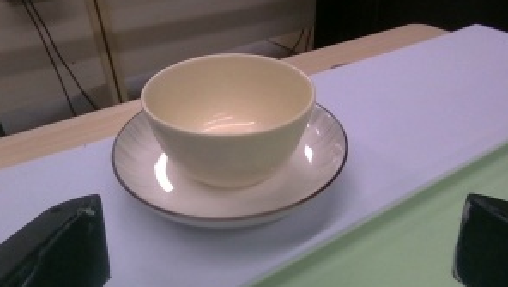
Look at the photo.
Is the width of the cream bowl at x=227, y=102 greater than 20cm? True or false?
False

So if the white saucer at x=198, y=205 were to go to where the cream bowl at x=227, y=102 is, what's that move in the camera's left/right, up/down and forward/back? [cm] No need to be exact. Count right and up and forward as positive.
(2, 9, 5)

